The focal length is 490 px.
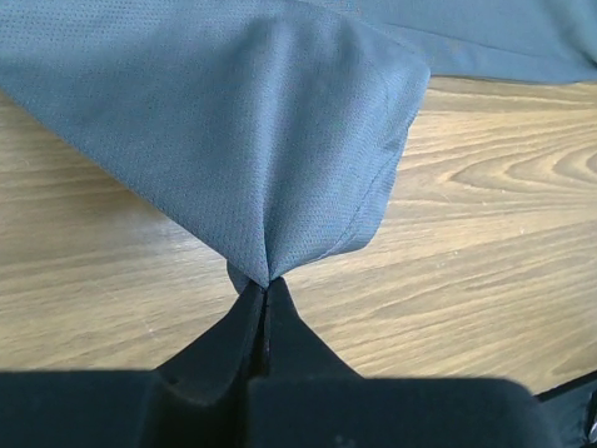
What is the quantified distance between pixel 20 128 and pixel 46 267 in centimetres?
5.2

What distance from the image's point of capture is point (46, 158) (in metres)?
0.171

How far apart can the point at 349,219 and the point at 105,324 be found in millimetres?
111

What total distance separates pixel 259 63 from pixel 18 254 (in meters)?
0.112

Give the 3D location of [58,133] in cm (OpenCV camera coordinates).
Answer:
(-7.7, -2.9, 15.5)

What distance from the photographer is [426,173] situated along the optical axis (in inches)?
10.35

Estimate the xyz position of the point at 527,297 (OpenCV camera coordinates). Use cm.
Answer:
(16.0, 5.1, 34.4)

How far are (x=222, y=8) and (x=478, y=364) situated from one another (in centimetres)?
28.4

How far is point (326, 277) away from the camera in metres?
0.250

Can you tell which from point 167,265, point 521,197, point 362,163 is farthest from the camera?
point 521,197

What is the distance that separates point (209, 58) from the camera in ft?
0.581

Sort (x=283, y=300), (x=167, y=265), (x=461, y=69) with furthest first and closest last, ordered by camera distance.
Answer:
1. (x=461, y=69)
2. (x=167, y=265)
3. (x=283, y=300)

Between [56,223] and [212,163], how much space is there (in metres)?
0.069

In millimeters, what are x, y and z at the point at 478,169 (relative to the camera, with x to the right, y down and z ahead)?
(103, -31, 282)

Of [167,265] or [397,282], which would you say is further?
[397,282]

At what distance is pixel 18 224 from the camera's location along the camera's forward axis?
0.172m

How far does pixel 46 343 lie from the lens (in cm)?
19.0

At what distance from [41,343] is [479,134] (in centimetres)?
23.9

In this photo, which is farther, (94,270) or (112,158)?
(94,270)

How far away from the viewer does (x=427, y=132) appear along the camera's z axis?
0.837 feet

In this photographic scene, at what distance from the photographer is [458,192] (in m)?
0.279

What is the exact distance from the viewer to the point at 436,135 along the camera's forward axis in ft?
0.849

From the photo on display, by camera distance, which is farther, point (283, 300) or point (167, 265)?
point (167, 265)
